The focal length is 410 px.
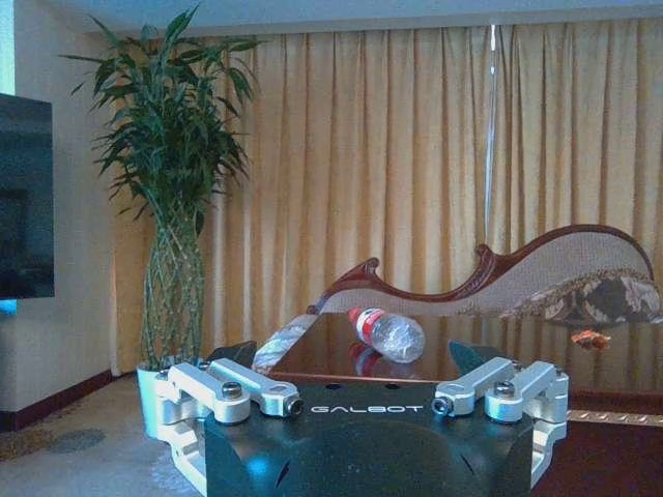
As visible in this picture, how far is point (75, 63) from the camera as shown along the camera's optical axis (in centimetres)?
235.1

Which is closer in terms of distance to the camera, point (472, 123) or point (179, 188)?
point (179, 188)

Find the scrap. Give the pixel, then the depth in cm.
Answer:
[591,338], 70.7 cm

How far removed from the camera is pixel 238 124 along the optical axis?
8.837 ft

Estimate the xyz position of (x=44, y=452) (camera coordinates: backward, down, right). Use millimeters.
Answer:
(-1864, 919, -1342)

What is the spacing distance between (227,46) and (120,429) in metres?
2.06

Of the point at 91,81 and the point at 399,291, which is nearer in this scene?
the point at 399,291

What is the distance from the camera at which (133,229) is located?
9.159 ft

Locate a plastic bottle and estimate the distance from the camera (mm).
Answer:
[388, 333], 576 mm

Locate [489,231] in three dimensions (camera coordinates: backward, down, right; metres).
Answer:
(-2.532, -0.143, 0.966)

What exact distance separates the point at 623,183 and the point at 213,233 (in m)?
2.60

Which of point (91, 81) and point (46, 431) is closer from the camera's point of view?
point (46, 431)

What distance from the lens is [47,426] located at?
2.11 meters

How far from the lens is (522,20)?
2457mm

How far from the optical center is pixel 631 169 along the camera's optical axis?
2474 mm

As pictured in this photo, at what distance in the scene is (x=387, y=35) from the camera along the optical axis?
2.59m

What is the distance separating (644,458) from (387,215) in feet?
7.16

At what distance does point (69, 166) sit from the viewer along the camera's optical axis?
7.871ft

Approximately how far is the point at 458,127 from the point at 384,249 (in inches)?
35.07
